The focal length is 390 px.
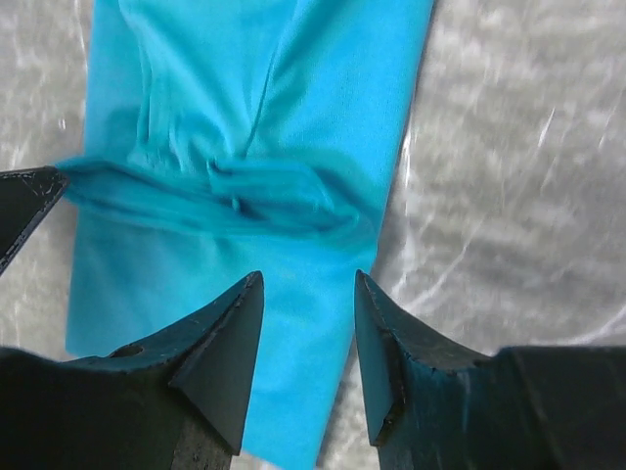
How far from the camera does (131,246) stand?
0.853ft

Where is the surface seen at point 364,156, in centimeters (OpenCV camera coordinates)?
(2.3, -4.1, 20.4)

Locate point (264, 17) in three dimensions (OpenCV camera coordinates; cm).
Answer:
(-3.1, -12.0, 21.2)

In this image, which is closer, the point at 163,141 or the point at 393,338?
the point at 393,338

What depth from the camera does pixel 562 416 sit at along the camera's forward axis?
0.099ft

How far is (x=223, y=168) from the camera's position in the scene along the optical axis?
0.704 feet

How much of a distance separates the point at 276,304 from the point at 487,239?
12.3cm

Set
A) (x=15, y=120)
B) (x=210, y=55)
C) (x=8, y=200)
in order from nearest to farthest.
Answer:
(x=8, y=200), (x=210, y=55), (x=15, y=120)

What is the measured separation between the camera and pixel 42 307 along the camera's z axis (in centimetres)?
32.8

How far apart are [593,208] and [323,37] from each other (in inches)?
6.19

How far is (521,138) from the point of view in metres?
0.188

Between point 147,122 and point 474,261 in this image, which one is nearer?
point 474,261

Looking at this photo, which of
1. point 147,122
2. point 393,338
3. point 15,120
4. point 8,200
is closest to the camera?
point 393,338

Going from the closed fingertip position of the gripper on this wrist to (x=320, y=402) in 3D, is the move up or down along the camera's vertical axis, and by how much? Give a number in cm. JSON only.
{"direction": "down", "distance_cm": 8.6}

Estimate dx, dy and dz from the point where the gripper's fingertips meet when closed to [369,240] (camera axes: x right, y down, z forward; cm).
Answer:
(3.1, -1.5, 5.5)

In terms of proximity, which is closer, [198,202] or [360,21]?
[360,21]

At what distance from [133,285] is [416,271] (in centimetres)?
19.1

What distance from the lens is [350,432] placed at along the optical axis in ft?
0.808

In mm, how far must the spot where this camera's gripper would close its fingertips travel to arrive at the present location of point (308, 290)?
73

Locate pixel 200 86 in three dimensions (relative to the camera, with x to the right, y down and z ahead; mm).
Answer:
(-70, -85, 223)

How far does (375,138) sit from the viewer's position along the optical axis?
7.94 inches

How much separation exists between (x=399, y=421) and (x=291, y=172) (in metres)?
0.154

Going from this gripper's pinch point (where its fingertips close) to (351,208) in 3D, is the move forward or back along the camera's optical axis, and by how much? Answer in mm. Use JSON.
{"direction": "forward", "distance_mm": 48}

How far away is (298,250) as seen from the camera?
0.216 metres

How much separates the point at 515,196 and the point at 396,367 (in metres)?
0.157

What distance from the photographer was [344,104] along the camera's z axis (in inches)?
7.99

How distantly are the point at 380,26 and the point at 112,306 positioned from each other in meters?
0.253
